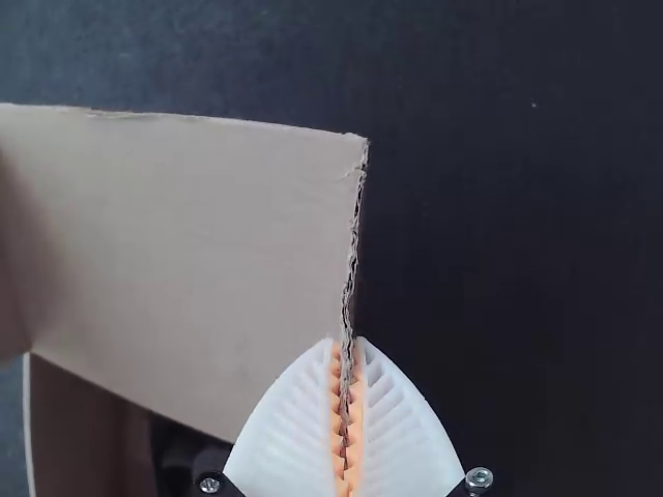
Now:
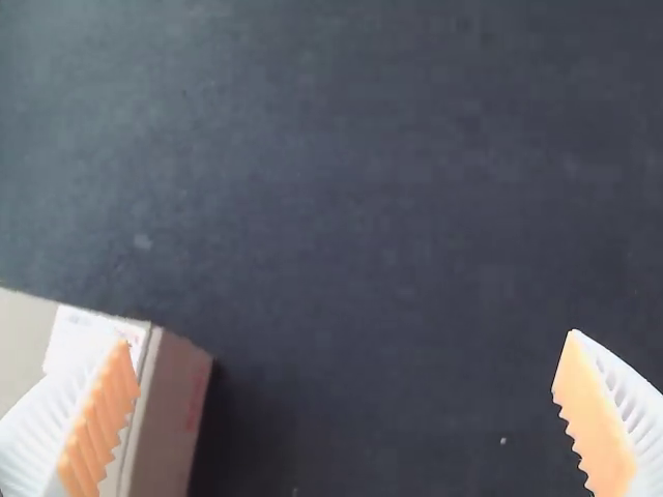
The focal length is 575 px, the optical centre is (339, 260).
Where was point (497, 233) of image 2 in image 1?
out of view
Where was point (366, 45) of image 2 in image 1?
out of view
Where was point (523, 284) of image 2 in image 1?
out of view
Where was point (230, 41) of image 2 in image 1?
out of view
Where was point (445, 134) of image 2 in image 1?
out of view
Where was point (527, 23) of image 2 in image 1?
out of view
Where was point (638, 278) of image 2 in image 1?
out of view
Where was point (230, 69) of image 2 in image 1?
out of view
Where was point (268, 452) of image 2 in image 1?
out of view
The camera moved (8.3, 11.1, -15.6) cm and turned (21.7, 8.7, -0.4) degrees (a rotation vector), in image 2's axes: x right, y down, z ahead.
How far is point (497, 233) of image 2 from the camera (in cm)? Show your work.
In image 1: out of view, so can't triangulate
Depth by eye ≈ 39.5 cm
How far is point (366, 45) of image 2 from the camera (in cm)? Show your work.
In image 1: out of view, so can't triangulate
Depth by eye ≈ 47.6 cm
